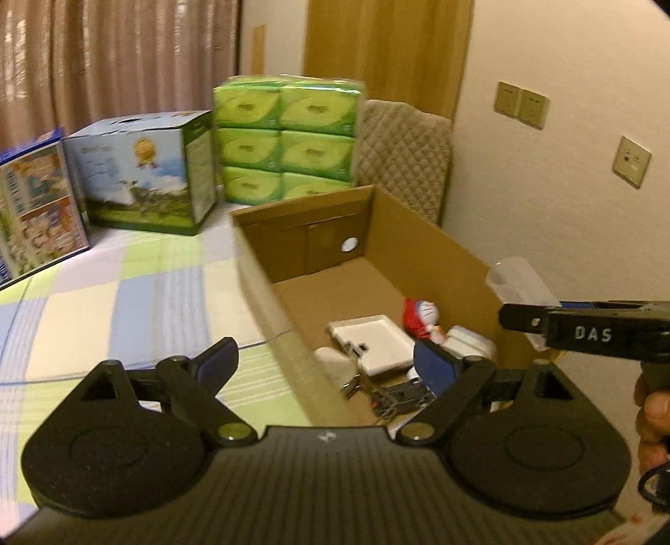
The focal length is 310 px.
* **lens-to-point (x=259, y=36) distance:** 0.780 m
* **closer one (point (x=552, y=341), the white flat box at (x=373, y=340)):** point (x=552, y=341)
* **more distant: the quilted chair at (x=402, y=155) or the milk carton case at (x=143, y=176):** the quilted chair
* **the checked tablecloth at (x=126, y=302) distance from viewpoint:** 0.383 m
* **depth reading for the open cardboard box at (x=419, y=252):** 0.392 m
* **point (x=318, y=112) depth beyond point (x=220, y=305):** 0.067 m
* **deeper of the box stand green tissue packs at (x=289, y=138) and point (x=389, y=137):** point (x=389, y=137)
